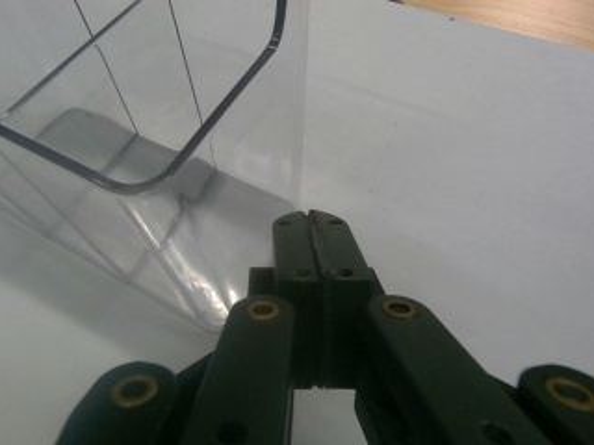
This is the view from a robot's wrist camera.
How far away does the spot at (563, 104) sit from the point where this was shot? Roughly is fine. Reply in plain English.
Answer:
The spot at (563, 104) lies at roughly 0.19 m from the camera.
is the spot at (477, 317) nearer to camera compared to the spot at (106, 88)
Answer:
yes
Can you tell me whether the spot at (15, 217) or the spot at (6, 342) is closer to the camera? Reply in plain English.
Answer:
Comparing how far the spot at (15, 217) and the spot at (6, 342) are from the camera, the nearer is the spot at (6, 342).
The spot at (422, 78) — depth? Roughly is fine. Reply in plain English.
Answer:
Looking through the camera, the spot at (422, 78) is about 0.20 m away.
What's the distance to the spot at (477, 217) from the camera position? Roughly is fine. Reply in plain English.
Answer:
The distance between the lens and the spot at (477, 217) is 0.16 m.
